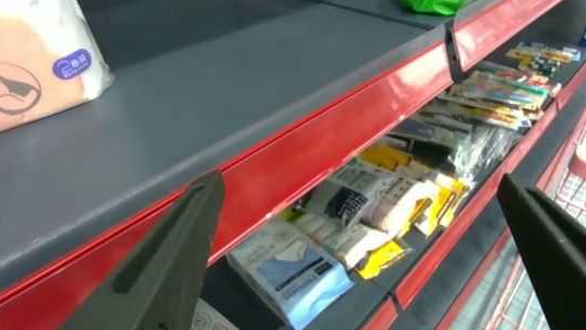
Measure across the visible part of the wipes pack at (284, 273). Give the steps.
Physical size: about 12.0 cm
Endpoints: (261, 296), (317, 244)
Apparent size = sqrt((317 - 261)^2 + (296 - 244)^2) = 76 px
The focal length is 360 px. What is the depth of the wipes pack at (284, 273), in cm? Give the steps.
Depth = focal length * physical size / apparent size = 360 * 12.0 / 76 = 56.8 cm
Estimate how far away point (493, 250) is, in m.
1.101
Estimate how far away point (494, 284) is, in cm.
109.3
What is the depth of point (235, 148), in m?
0.182
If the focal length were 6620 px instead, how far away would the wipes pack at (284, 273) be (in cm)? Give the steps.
Depth = focal length * physical size / apparent size = 6620 * 12.0 / 76 = 1045.3 cm
